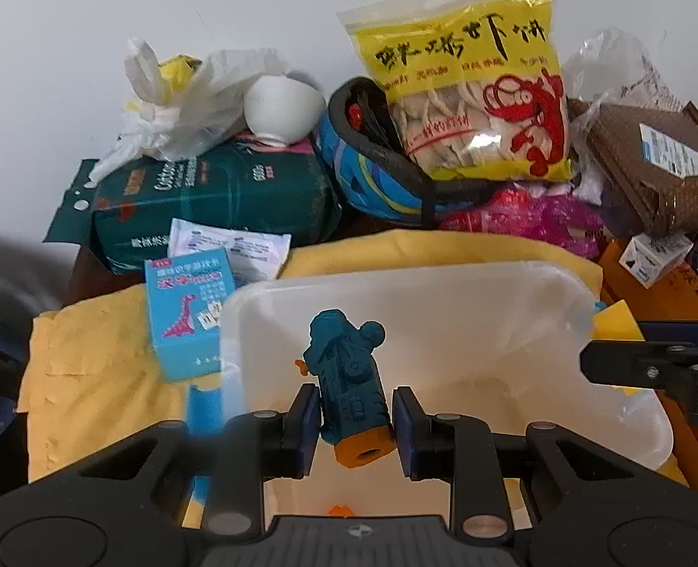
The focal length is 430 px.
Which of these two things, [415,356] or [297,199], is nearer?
[415,356]

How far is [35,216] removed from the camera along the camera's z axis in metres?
0.584

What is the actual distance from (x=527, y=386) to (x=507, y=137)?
0.280 meters

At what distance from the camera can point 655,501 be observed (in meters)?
0.054

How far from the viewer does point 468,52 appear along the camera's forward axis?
0.459 meters

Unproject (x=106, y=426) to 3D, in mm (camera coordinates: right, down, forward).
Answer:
(-203, 118, 306)

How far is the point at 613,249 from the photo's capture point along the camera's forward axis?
1.489ft

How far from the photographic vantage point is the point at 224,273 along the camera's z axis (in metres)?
0.381

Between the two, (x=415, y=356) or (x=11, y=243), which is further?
(x=11, y=243)

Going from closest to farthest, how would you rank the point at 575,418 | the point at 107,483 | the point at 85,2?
the point at 107,483 → the point at 575,418 → the point at 85,2

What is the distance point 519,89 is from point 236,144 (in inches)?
13.78

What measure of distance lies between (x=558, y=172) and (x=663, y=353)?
394mm

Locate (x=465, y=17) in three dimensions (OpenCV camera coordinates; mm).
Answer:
(148, -343, 466)

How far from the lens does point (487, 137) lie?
1.535 feet

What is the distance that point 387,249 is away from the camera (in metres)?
0.460

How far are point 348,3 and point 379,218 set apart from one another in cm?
29.4

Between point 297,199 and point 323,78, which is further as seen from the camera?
point 323,78

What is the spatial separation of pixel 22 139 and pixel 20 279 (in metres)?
0.302

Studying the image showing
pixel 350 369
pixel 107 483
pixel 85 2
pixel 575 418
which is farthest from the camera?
pixel 85 2

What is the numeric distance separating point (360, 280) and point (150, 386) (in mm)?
215

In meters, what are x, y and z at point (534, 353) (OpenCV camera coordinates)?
(0.169, 0.063, 0.366)

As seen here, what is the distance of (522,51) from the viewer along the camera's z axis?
0.444 metres

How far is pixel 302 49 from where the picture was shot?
1.695 feet
